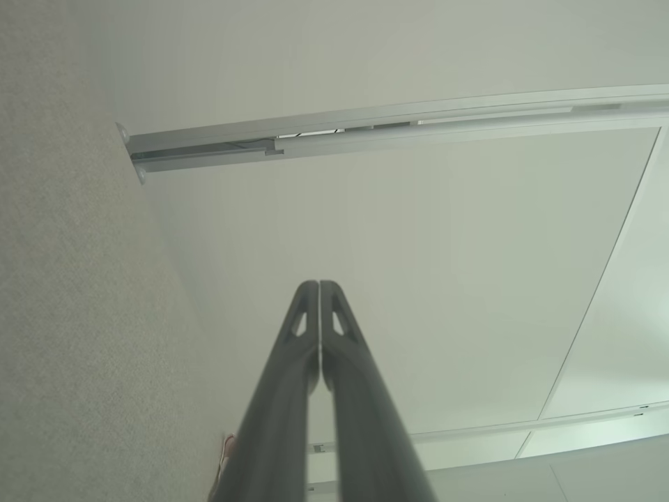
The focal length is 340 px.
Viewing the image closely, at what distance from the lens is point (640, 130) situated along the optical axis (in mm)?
616

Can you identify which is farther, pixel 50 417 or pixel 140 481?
pixel 140 481

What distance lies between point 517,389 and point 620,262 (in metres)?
0.474

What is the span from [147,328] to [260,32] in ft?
1.427

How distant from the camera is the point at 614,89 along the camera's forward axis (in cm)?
54.5

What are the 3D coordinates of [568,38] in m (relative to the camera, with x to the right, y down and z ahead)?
(0.360, -0.327, 0.520)

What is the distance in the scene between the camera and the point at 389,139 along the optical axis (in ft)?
1.964

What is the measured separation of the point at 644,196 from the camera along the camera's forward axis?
687 millimetres

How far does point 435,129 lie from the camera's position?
593 millimetres

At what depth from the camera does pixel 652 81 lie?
560 millimetres

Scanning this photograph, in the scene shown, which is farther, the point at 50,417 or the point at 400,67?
the point at 400,67

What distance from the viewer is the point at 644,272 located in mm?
795

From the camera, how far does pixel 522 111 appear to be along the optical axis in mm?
570

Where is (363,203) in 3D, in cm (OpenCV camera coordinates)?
(5.4, -9.1, 67.3)

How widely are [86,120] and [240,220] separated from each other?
440 millimetres

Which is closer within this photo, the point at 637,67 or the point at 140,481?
the point at 140,481

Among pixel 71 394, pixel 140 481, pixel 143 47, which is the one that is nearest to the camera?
pixel 71 394

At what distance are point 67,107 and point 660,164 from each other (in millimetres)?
909

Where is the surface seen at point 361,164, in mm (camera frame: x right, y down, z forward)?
(47, -157, 631)

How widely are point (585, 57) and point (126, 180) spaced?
0.674 meters

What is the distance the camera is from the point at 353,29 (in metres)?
0.496

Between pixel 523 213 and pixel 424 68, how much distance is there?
35.8 cm

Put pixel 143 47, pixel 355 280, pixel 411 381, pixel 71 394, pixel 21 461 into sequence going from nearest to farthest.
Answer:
pixel 21 461, pixel 71 394, pixel 143 47, pixel 355 280, pixel 411 381
